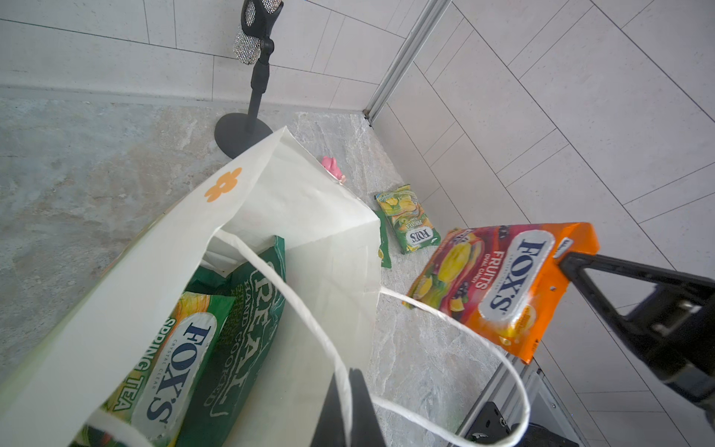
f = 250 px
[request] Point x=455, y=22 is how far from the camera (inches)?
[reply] approximately 22.2 in
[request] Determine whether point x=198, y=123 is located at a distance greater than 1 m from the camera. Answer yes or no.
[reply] no
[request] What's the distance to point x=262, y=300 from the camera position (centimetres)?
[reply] approximately 25.0 cm
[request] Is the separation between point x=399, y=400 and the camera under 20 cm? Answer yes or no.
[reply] no
